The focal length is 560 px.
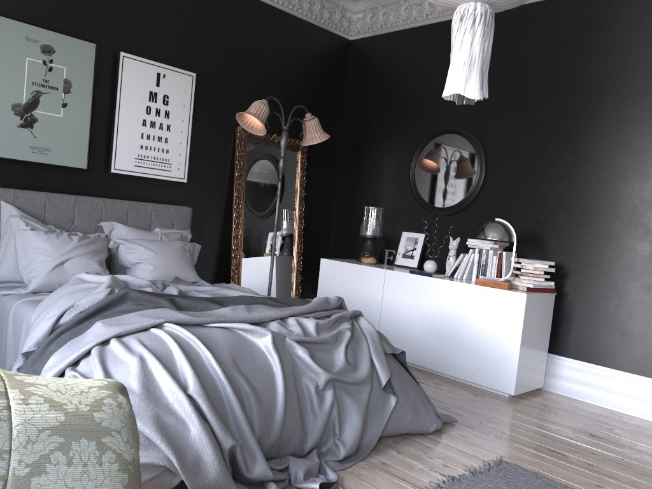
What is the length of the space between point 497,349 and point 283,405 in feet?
8.12

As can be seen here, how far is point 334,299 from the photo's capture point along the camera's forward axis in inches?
157

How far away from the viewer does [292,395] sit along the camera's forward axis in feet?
9.80

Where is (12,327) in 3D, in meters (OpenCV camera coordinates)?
(-2.04, 0.47, 3.68)

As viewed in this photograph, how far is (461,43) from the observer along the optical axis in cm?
227

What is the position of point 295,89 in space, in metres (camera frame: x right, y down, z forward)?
(-0.34, -1.88, 6.40)

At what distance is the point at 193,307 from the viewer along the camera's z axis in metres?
3.27

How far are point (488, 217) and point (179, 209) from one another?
2.99m

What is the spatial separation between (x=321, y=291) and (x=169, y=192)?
193 cm

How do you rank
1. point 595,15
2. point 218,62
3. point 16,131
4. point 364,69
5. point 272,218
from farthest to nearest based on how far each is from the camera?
point 364,69 → point 272,218 → point 218,62 → point 595,15 → point 16,131

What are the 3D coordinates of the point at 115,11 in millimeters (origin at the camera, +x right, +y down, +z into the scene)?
(-1822, -2113, 4889)

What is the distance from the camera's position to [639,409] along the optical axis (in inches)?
177

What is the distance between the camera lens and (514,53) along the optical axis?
5390mm

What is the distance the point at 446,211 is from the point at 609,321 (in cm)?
187

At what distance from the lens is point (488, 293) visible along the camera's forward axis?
4.79 m

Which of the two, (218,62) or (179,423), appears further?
(218,62)

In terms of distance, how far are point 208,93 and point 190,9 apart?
30.7 inches

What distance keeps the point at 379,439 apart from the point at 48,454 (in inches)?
110

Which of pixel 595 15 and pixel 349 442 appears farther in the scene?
pixel 595 15

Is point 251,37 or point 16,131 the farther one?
point 251,37

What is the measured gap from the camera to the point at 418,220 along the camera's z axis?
6.13 meters

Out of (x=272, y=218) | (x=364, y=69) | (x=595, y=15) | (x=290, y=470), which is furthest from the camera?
(x=364, y=69)

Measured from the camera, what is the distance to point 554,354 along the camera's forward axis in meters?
5.03
